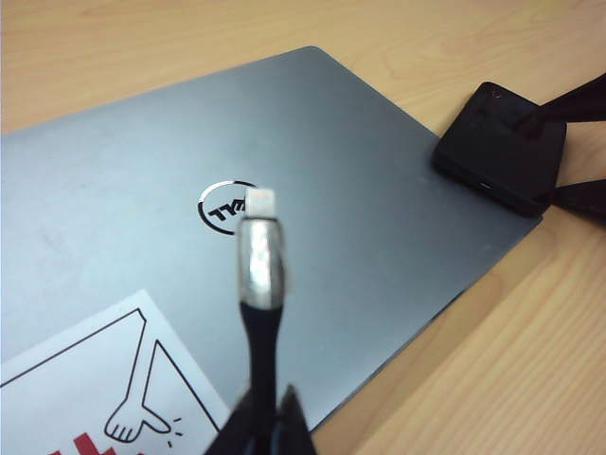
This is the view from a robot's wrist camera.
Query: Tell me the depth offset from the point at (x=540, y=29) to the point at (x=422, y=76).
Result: -11.6 cm
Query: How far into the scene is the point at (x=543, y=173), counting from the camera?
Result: 29.2 cm
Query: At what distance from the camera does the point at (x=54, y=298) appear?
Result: 18.8 cm
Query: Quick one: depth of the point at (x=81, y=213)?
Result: 21.9 cm
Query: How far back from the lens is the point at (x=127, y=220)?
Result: 22.1 cm
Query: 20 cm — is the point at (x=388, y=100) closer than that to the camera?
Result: nope
